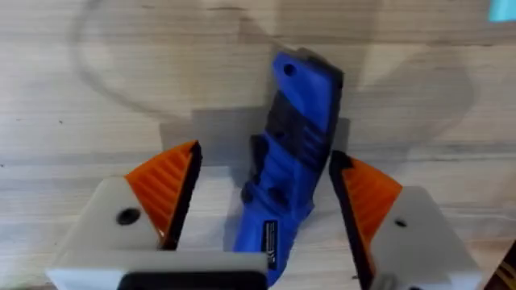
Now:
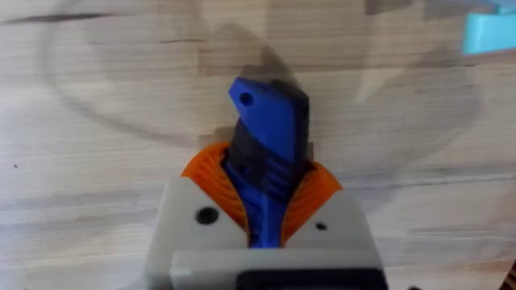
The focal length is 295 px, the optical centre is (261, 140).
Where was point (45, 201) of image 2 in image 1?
[83, 159]
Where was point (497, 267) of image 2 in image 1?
[496, 246]
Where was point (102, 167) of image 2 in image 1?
[140, 128]
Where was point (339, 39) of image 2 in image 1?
[369, 14]
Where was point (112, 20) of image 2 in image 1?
out of view
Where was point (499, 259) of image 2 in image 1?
[501, 238]
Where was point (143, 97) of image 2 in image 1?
[185, 61]
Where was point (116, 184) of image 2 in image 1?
[151, 146]
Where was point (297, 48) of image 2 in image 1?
[330, 21]
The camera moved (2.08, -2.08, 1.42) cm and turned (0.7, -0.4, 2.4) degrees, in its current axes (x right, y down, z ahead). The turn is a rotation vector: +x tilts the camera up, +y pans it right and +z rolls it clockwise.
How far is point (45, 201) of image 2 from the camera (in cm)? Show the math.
In image 1: (83, 159)
Lens distortion: small
With the camera's turn undone = (83, 159) rotated by (-0.7, 0.4, -2.4) degrees = (87, 170)
Parallax in x = 87 - 45 = 42 px
Pixels from centre = 87 - 261 = -174 px
Depth = (focal length * move right - pixels from centre * move ahead) / parallax = (295 * 2.08 - (-174) * 1.42) / 42 = (613.6 - (-247.08)) / 42 = 860.68 / 42 = 20.5 cm
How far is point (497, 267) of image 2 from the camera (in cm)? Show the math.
In image 1: (496, 246)
Lens distortion: small
With the camera's turn undone = (496, 246) rotated by (-0.7, 0.4, -2.4) degrees = (505, 241)
Parallax in y = 241 - 267 = -26 px
Pixels from centre = 241 - 140 = 101 px
Depth = (focal length * move down - pixels from centre * move ahead) / parallax = (295 * (-2.08) - 101 * 1.42) / (-26) = (-613.6 - 143.42) / (-26) = -757.02 / (-26) = 29.1 cm
